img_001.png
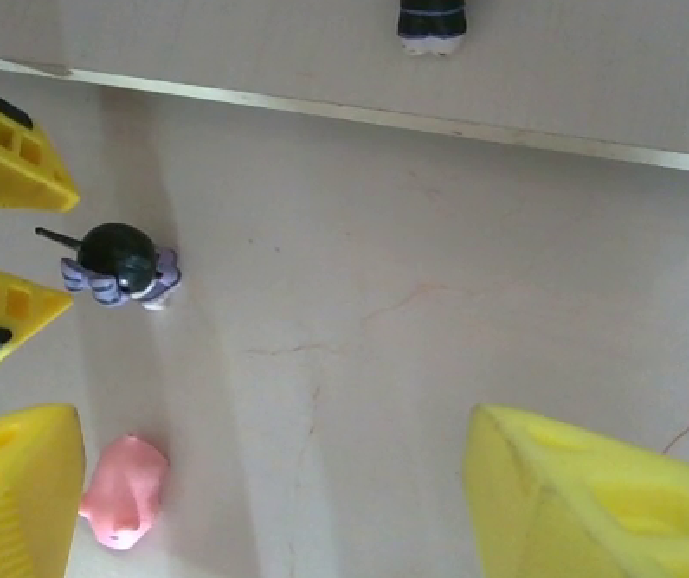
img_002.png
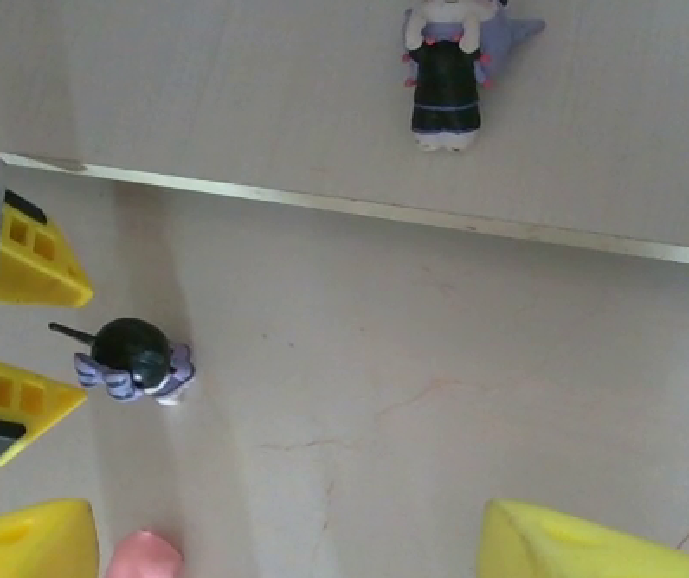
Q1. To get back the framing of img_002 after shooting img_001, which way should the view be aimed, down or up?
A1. up

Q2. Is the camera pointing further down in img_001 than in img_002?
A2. yes

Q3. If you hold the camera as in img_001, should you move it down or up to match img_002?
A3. up

